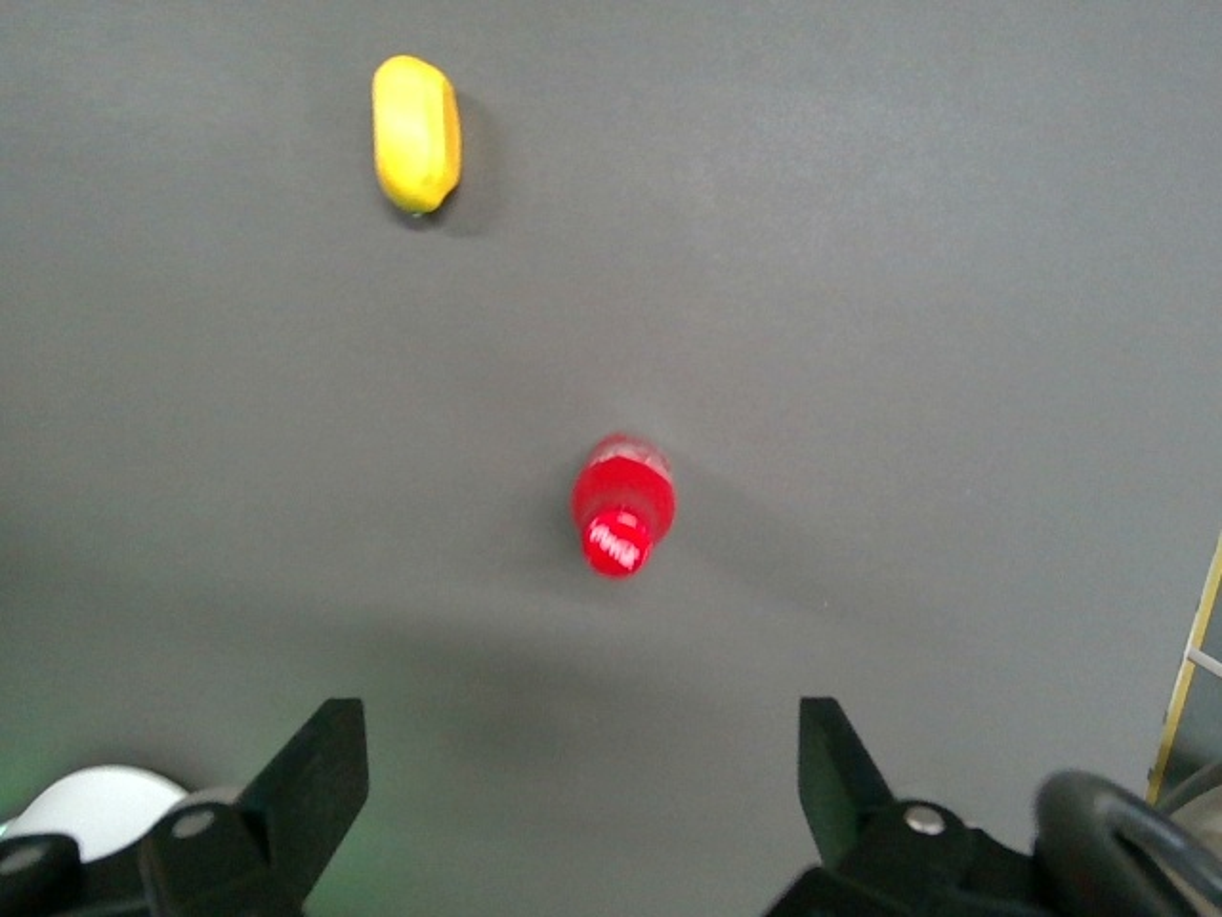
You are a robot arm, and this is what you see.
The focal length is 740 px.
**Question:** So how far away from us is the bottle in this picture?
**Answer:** 0.310 m

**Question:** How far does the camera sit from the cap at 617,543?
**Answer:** 0.280 m

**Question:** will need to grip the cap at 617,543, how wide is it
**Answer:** 0.026 m

